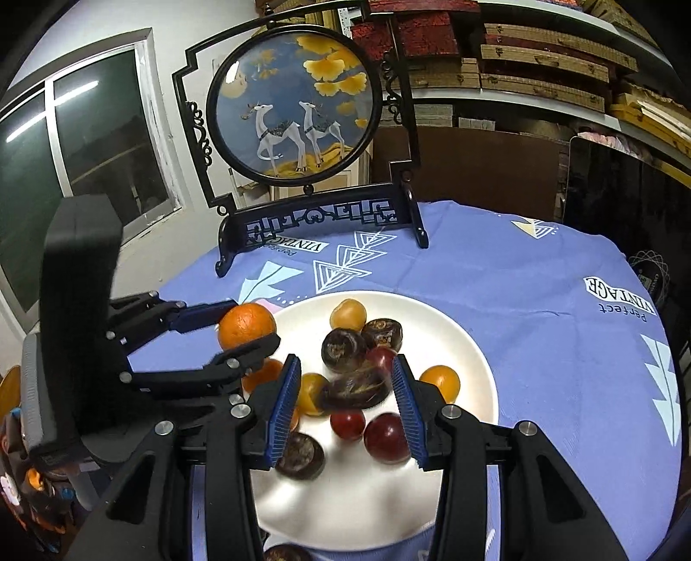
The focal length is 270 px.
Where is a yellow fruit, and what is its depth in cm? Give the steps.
Location: (349, 314)
Opposite edges: (332, 312), (366, 316)
Size in pixels = √((366 - 332)² + (316 - 312)²) = 34 px
Real size ≈ 3.5 cm
Distance from the camera = focal length × real size / size in pixels = 270 × 3.5 / 34 = 27.8 cm
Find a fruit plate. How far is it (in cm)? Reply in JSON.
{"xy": [363, 503], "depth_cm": 15.1}
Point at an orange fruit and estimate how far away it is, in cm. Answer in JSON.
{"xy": [248, 322], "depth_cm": 17.2}
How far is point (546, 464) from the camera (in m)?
0.05
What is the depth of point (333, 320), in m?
0.27
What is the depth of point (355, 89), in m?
0.33
